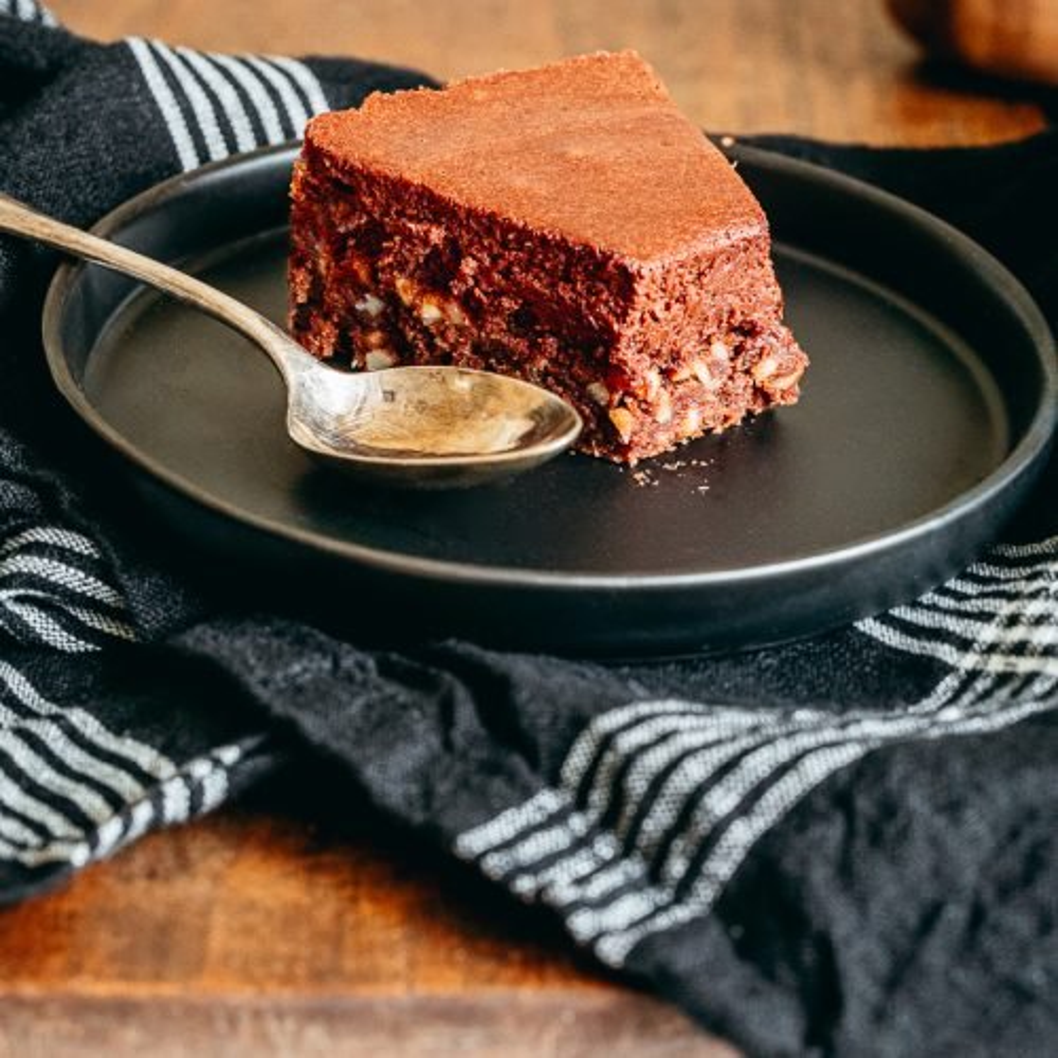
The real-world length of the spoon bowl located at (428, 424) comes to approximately 4.9 cm.
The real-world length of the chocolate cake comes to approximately 9.5 cm.
